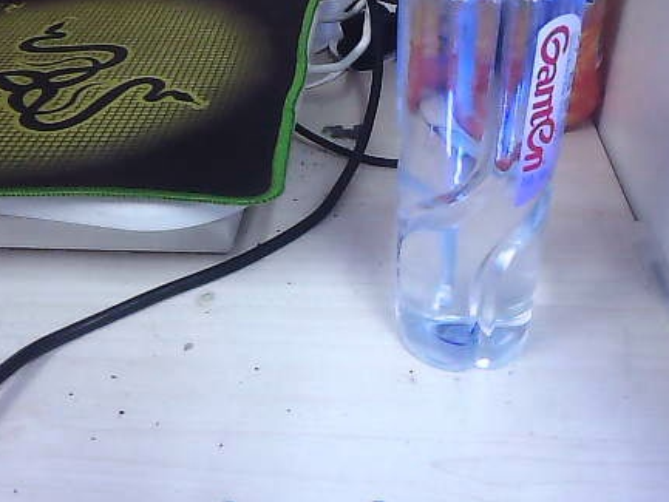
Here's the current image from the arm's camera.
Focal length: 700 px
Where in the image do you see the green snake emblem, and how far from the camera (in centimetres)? column 68, row 87, 34.8 cm
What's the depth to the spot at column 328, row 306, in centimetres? 31.8
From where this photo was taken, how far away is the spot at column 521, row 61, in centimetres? 20.0
